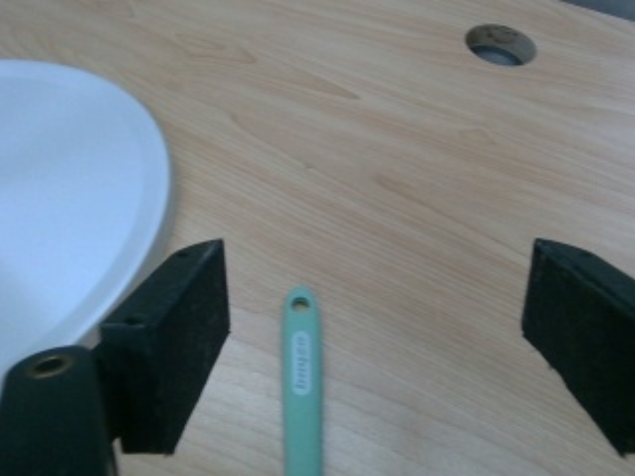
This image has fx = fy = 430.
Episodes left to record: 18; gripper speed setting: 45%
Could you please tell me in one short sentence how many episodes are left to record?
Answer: There are 18 episodes left to record.
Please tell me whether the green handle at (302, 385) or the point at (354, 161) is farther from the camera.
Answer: the point at (354, 161)
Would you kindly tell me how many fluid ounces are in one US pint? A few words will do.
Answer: 16 US fluid ounces
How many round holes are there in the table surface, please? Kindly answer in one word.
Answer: One
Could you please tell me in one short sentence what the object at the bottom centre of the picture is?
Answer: It is a green handle with a small hole at its end.
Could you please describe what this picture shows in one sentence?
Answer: A wooden tabletop with a green handle and part of a round white object on it, seen between two black gripper fingers.
